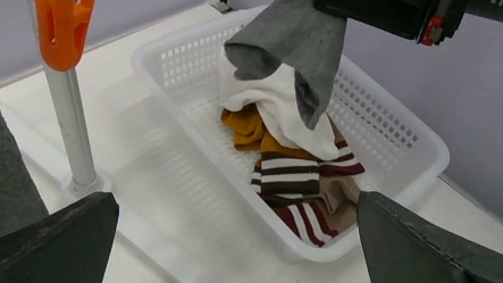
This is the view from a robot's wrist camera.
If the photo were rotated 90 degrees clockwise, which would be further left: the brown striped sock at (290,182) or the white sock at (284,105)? The brown striped sock
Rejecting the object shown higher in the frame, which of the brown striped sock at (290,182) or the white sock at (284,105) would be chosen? The brown striped sock
